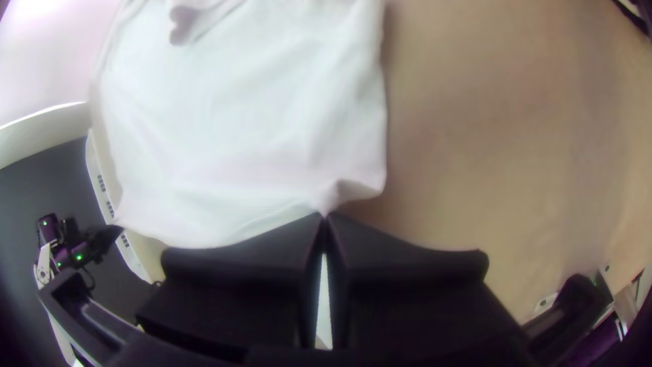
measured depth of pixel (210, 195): 22.2 centimetres
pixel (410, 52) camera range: 12.8 centimetres
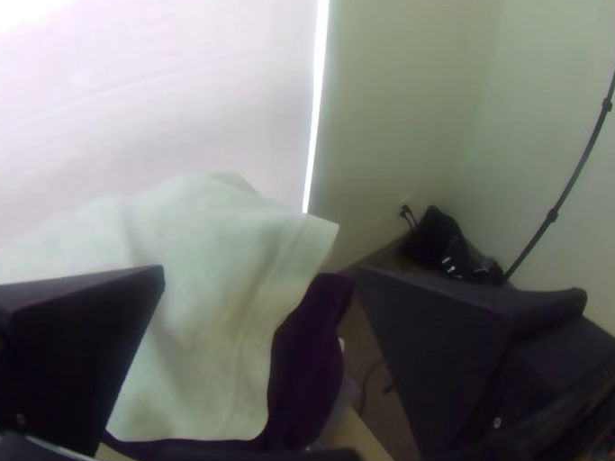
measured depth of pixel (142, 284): 8.1 centimetres
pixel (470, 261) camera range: 156.2 centimetres
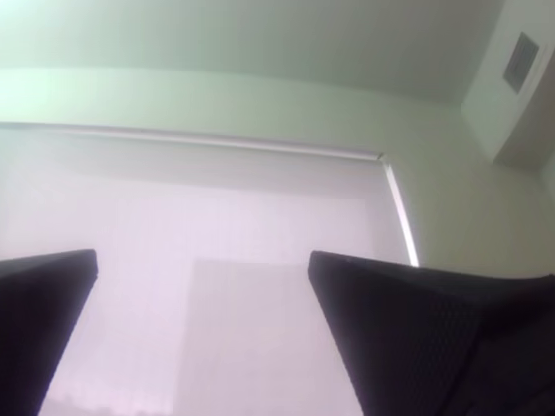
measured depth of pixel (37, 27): 96.9 centimetres
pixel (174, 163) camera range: 94.6 centimetres
